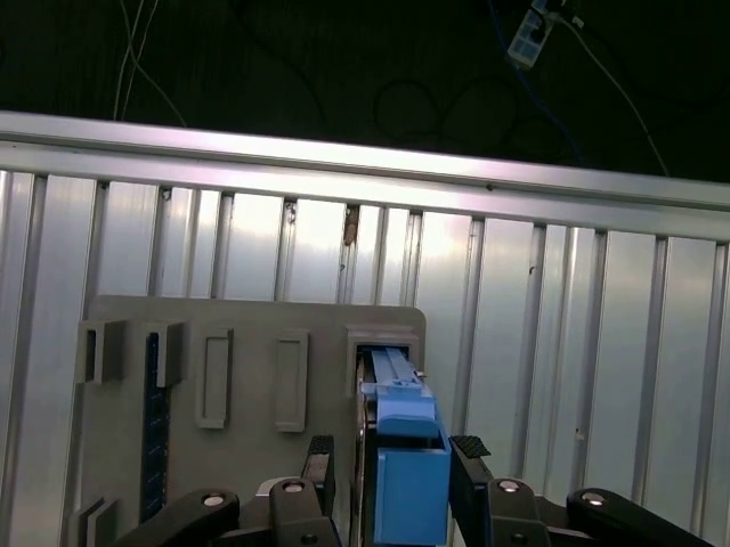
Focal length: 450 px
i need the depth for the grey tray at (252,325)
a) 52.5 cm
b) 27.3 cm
b)
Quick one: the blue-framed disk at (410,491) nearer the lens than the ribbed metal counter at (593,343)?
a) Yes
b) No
a)
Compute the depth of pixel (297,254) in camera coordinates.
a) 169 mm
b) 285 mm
b)
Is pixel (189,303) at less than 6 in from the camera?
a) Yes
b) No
b)
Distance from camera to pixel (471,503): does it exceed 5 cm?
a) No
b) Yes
b)
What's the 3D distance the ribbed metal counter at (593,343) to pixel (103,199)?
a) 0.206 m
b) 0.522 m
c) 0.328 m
c)
